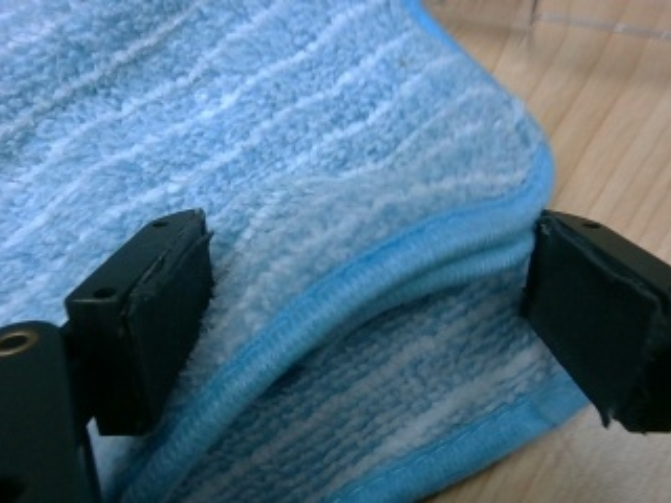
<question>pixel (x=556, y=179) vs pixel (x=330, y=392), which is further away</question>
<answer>Pixel (x=556, y=179).</answer>
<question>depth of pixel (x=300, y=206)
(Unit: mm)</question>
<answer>92 millimetres.</answer>
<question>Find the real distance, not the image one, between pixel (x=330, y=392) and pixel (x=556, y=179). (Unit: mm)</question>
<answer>86 millimetres.</answer>
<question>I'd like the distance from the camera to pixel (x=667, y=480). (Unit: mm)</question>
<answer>93 millimetres.</answer>
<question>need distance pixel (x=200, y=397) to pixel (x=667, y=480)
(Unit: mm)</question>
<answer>96 millimetres.</answer>
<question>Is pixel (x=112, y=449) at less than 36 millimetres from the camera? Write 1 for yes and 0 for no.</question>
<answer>0</answer>
